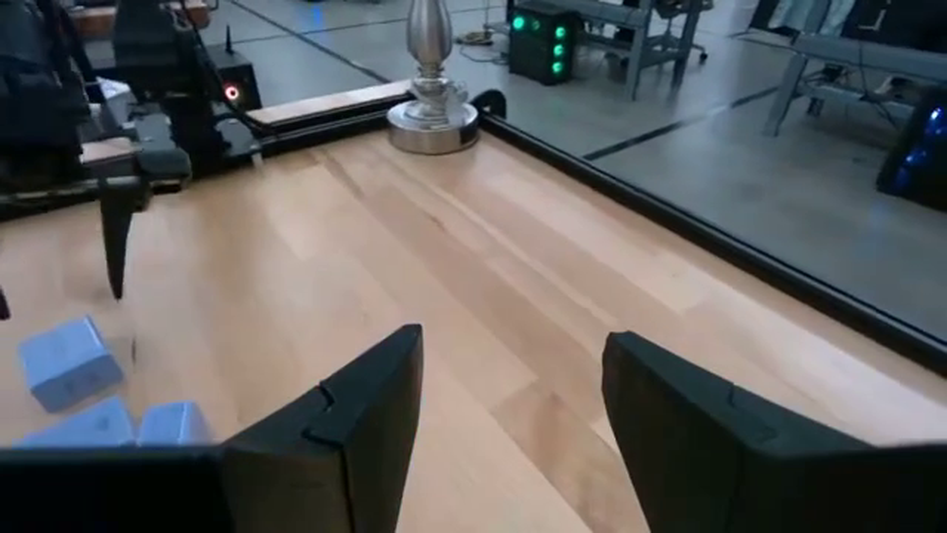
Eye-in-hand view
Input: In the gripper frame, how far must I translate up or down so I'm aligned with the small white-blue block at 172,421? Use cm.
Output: 11.9 down
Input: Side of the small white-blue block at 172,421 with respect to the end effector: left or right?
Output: left
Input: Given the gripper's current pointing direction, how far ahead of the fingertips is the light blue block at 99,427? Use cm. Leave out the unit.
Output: 13.5
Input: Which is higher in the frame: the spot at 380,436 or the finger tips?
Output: the finger tips
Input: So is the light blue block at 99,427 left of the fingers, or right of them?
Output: left
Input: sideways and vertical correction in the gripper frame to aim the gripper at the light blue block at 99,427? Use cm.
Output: 23.2 left / 13.6 down
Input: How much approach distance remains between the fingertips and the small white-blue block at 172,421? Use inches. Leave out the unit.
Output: 4.8
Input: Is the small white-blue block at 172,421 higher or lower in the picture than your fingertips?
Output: lower
